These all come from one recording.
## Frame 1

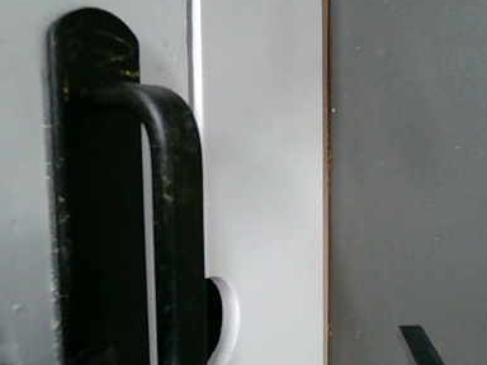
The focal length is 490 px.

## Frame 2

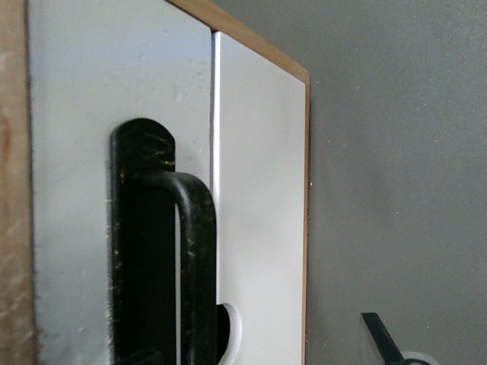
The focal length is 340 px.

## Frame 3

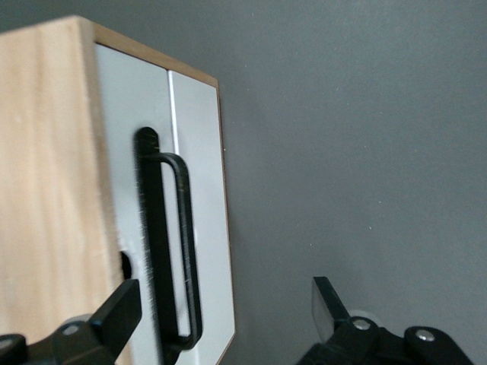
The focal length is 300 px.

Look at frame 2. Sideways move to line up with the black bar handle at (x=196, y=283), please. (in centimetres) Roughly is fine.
left by 2
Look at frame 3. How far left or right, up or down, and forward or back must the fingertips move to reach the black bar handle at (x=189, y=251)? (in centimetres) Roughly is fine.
left by 3, up by 0, forward by 7
